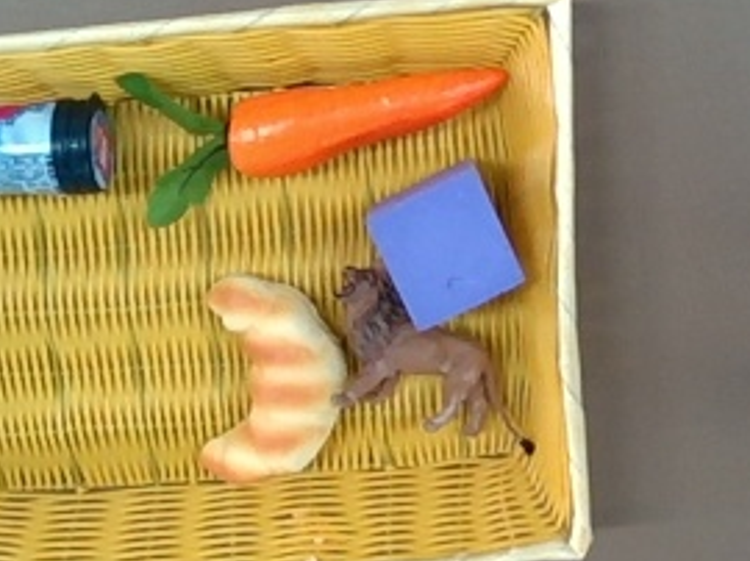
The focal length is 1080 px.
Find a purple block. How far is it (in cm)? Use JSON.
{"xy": [440, 240], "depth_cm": 52.4}
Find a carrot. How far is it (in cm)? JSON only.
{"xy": [287, 131], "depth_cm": 52.6}
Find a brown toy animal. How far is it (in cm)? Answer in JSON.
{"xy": [390, 351], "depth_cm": 56.1}
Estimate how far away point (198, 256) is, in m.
0.575
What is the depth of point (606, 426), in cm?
60.8
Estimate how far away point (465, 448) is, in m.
0.601
